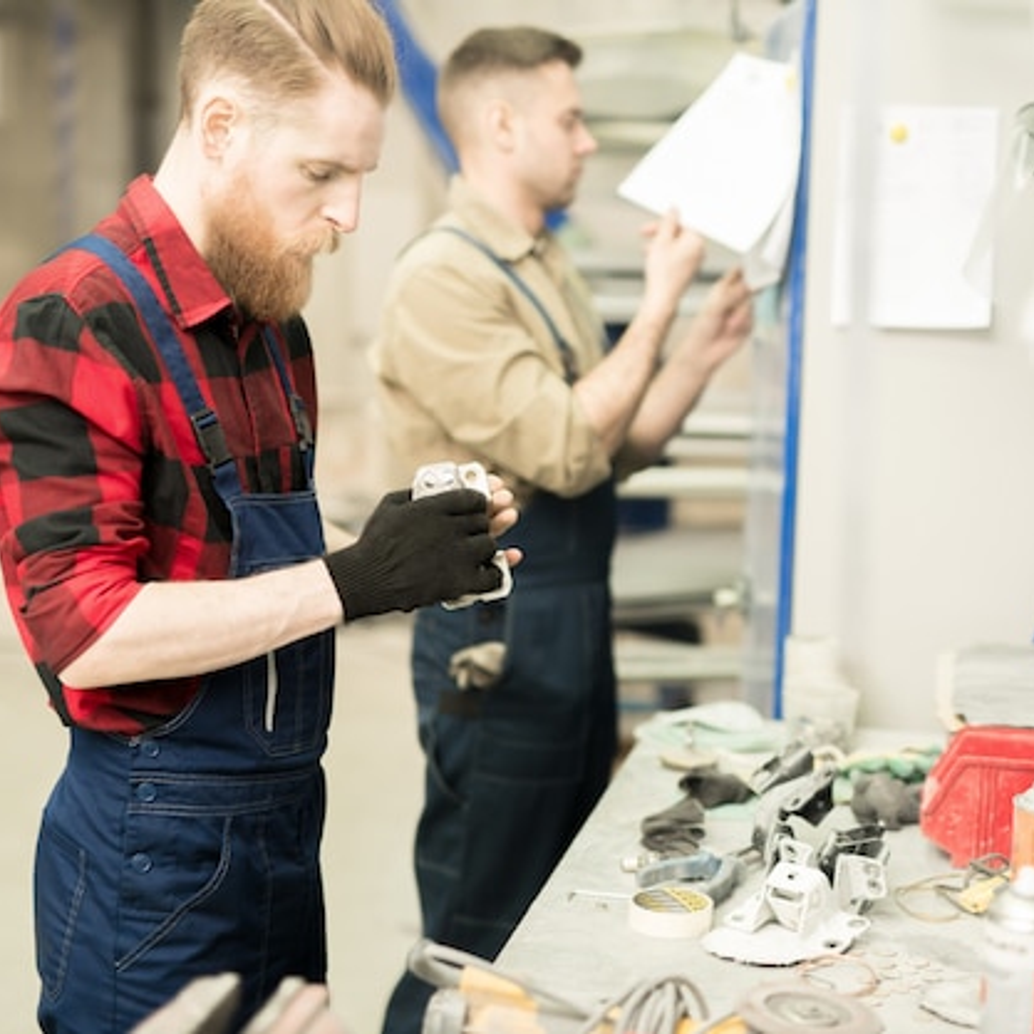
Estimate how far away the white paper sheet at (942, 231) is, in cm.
272.3
